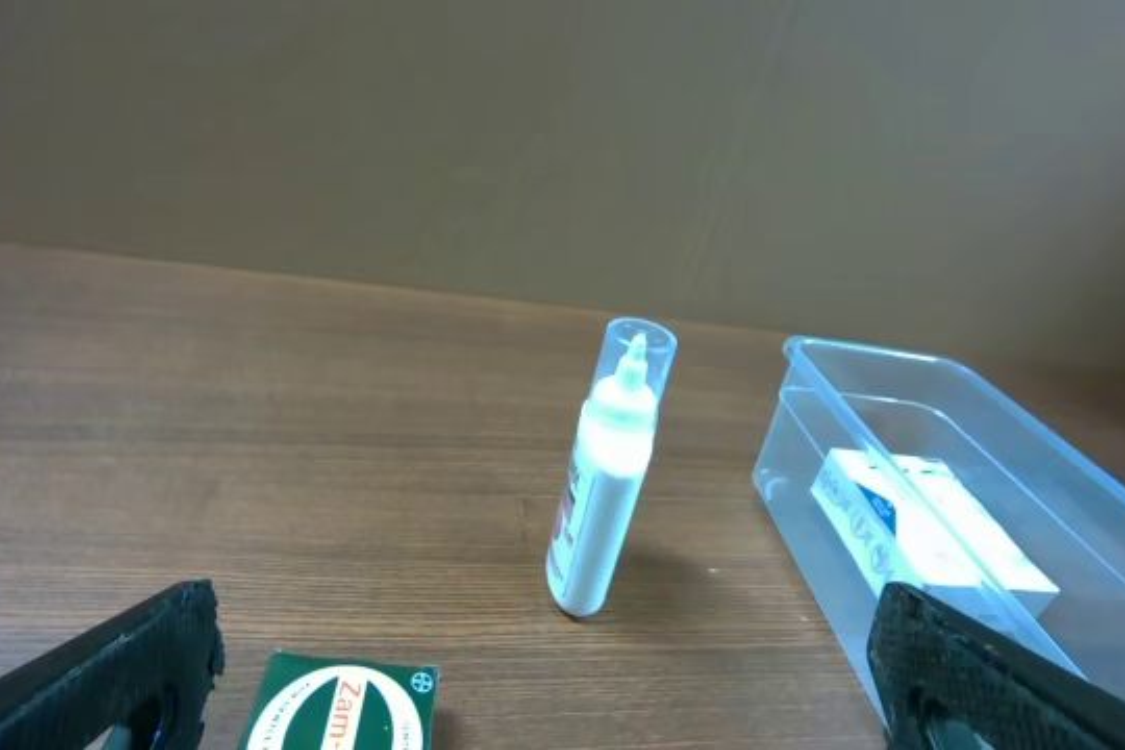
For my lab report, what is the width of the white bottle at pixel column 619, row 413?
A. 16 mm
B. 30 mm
B.

